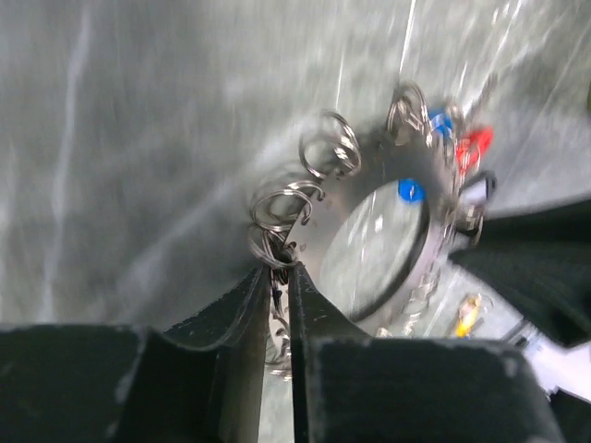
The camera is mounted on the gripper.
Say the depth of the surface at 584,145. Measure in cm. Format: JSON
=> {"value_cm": 37.6}
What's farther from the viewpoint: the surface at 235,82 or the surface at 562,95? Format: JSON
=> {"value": "surface at 562,95"}
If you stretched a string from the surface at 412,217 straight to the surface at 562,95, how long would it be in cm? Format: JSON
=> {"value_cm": 18.6}
